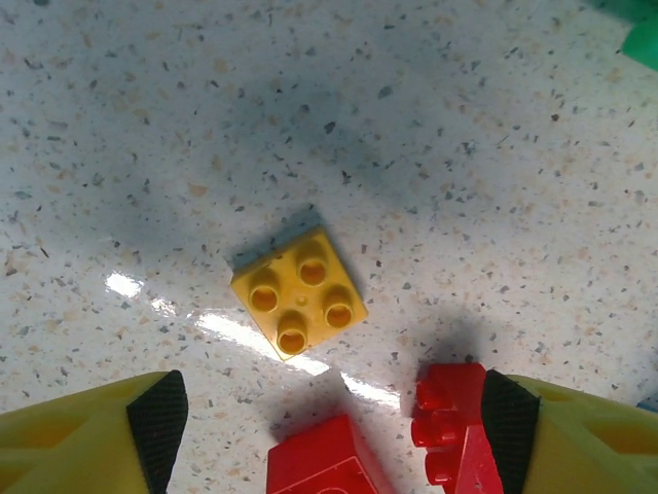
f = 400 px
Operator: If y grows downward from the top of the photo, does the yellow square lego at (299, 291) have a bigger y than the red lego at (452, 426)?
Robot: no
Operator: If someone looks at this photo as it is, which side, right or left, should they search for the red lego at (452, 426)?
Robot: right
